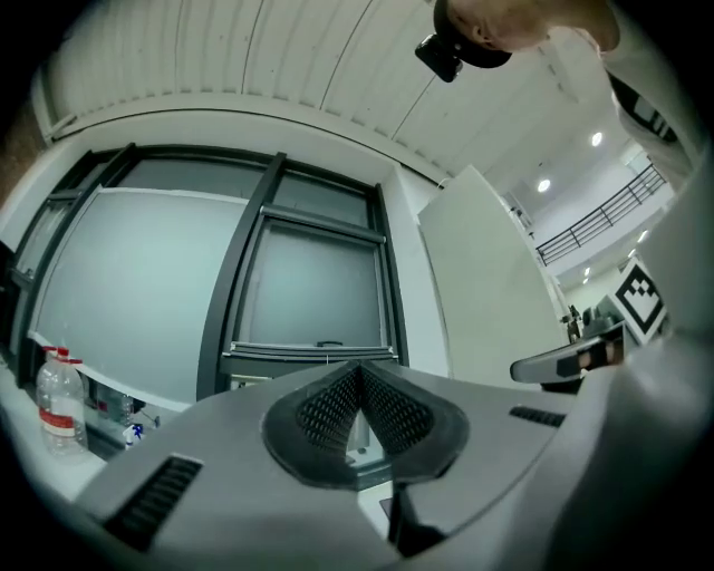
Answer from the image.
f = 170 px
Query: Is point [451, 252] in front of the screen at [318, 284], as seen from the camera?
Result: Yes.
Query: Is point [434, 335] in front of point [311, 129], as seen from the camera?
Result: Yes.
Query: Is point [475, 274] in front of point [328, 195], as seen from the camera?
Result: Yes.
